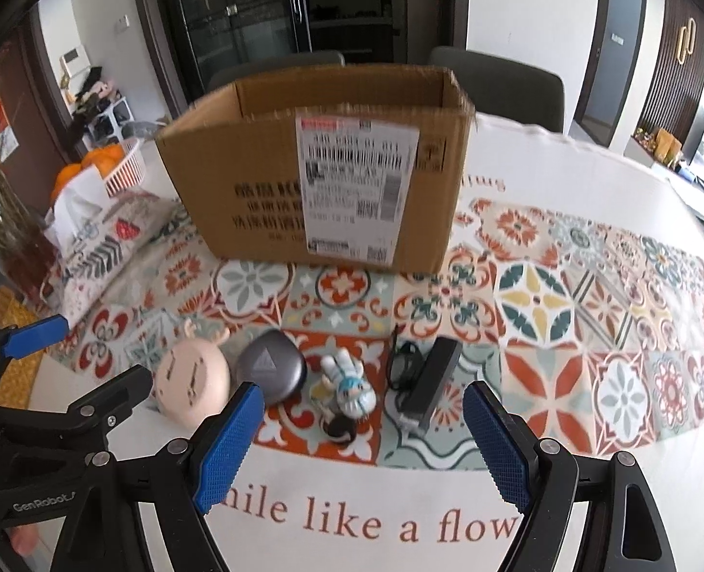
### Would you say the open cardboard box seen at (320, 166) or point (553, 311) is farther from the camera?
point (553, 311)

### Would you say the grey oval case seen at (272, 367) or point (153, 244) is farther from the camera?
point (153, 244)

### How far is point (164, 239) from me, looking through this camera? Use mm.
344 millimeters

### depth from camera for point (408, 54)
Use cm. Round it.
118 centimeters

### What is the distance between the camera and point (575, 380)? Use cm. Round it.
19 centimeters

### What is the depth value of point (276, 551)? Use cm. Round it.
14 centimeters

